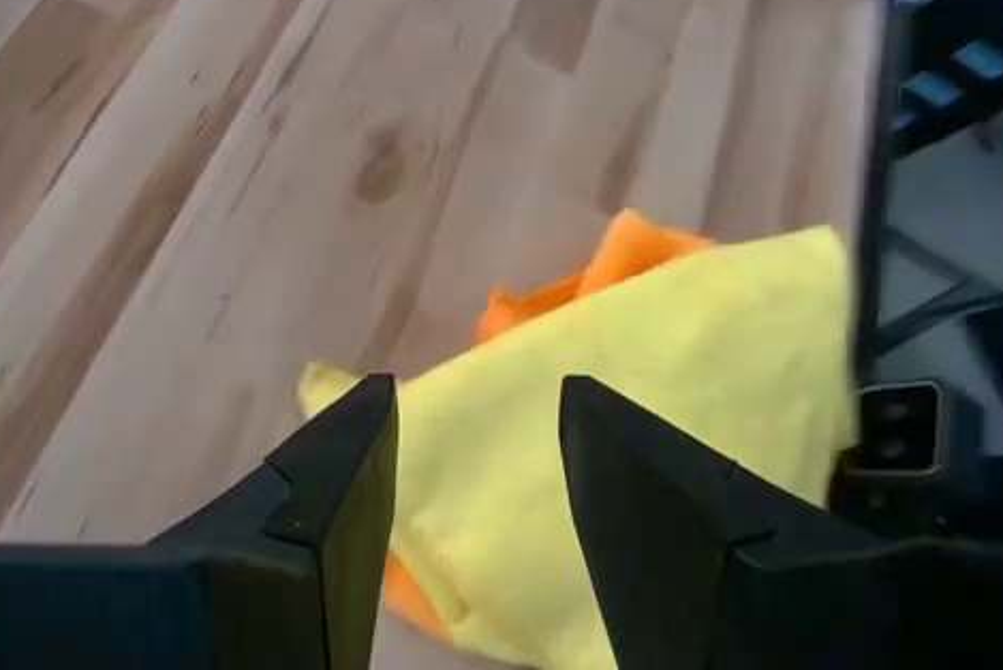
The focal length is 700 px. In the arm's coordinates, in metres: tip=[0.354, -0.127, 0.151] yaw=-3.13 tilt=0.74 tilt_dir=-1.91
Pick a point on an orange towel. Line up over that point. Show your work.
Orange towel: pixel (593, 268)
Where the gripper would land: (317, 484)
Gap right in the picture ≈ 0.111 m
Gap up in the picture ≈ 0.092 m
Picture right, in the arm's axes = (cos(yaw), sin(yaw)) = (cos(-3.13), sin(-3.13)) = (-1.000, -0.012)
Picture up, in the arm's axes = (-sin(yaw), cos(yaw)) = (0.012, -1.000)
Move = gap right · picture right + gap up · picture up = 0.111 · (-1.000, -0.012) + 0.092 · (0.012, -1.000) = (-0.110, -0.093) m
Target = tip + move = (0.354, -0.127) + (-0.110, -0.093) = (0.244, -0.220) m
Length of the move = √((-0.110)² + (-0.093)²) = 0.144 m
Lined up to begin with (within 0.02 m)? 0.144 ≥ 0.02, so no
